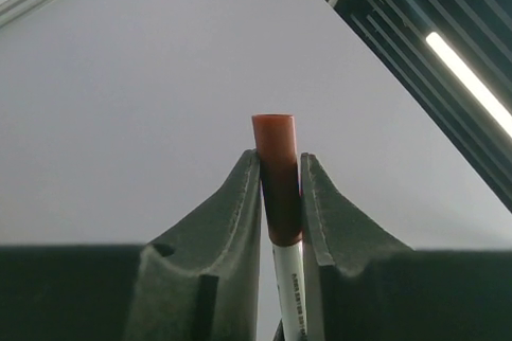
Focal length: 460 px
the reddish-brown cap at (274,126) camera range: 13.2cm
